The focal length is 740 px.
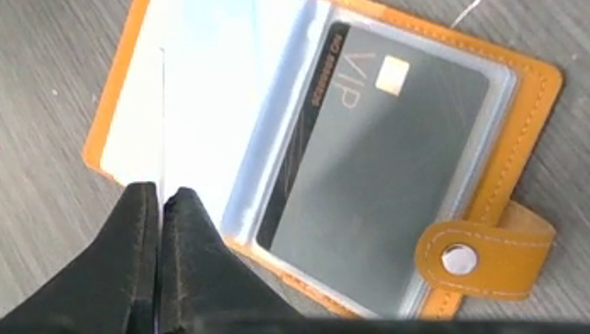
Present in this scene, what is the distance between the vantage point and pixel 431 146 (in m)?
0.238

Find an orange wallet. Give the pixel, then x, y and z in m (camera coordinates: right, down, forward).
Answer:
(211, 61), at (-0.031, -0.039, 0.269)

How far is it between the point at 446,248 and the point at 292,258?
0.204ft

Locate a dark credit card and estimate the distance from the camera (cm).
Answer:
[385, 148], 24.4 cm

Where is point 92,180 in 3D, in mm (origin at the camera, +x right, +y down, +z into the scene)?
(-89, 6, 313)

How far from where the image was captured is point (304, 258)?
0.262m

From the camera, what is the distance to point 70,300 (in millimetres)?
84

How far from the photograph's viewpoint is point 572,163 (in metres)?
0.232

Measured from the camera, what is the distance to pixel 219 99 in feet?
0.884

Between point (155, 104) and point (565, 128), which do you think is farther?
point (155, 104)

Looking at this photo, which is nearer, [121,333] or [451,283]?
[121,333]

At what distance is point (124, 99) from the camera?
0.295 metres

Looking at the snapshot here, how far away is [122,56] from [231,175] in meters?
0.070

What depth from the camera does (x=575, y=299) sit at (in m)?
0.236

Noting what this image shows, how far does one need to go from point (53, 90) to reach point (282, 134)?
0.396 ft

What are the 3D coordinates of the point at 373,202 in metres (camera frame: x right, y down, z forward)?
(0.025, 0.011, 0.249)

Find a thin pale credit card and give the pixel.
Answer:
[160,124]

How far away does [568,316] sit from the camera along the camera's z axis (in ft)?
0.779

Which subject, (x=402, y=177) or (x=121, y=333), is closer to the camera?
(x=121, y=333)

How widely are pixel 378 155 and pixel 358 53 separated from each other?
34 mm
